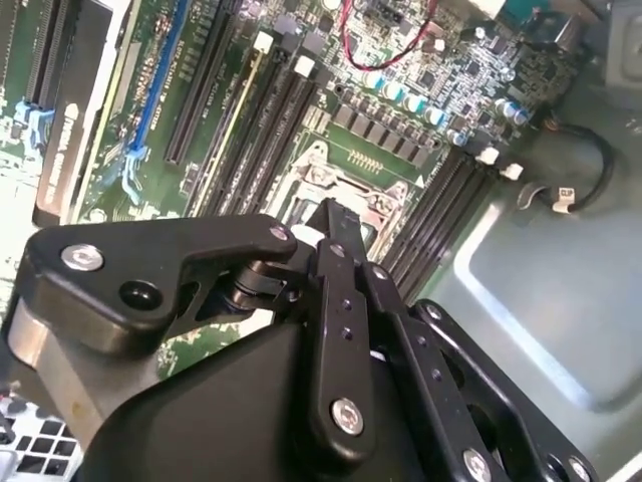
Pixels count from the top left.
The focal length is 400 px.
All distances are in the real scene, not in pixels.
The segment joining the spot at x=502, y=94 and the spot at x=174, y=25 has a length of 0.175 m.
Checking the spot at x=90, y=121 against the spot at x=174, y=25, the one with less depth is the spot at x=90, y=121.
The distance between the camera and the spot at x=508, y=44 comes out to 0.210 m.
The distance between the lens and the spot at x=467, y=288 is 0.253 m.
Between the spot at x=535, y=18 and the spot at x=364, y=256, the lens is nearest to the spot at x=364, y=256.
The spot at x=502, y=94 has a depth from the camera of 0.223 m.
